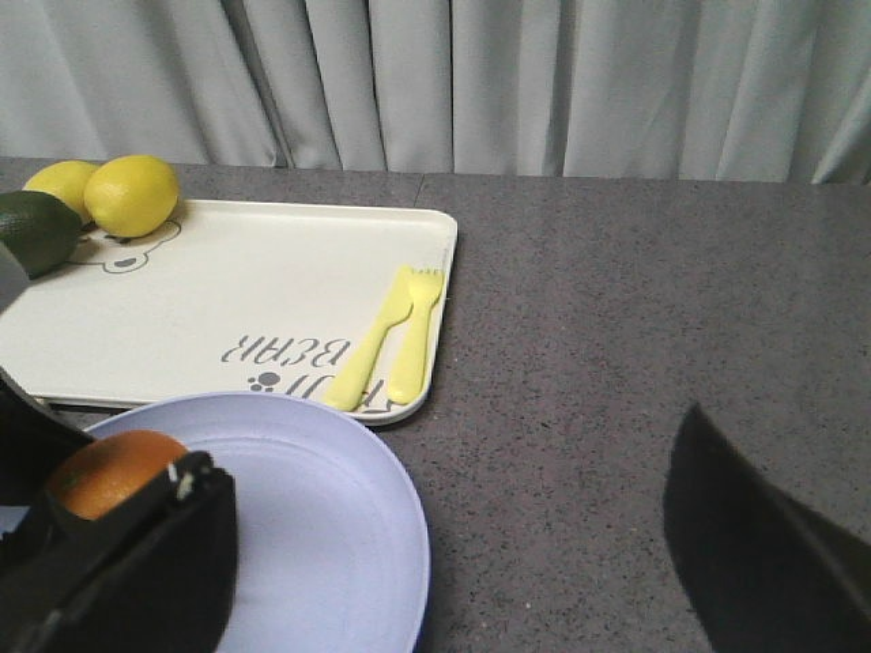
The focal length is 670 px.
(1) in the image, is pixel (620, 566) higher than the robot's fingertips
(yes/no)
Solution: No.
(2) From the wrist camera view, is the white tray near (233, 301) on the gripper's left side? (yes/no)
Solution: Yes
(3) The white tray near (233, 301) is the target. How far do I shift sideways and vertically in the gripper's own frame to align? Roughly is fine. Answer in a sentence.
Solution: Aligning the claw with the white tray near (233, 301) in the gripper's own frame takes 0.16m left and 0.10m down.
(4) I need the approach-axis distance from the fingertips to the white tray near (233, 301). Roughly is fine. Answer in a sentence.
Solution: Only counting the approach direction, the white tray near (233, 301) is forward of the fingertip plane by 0.38m.
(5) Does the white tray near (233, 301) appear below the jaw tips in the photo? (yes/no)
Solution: No.
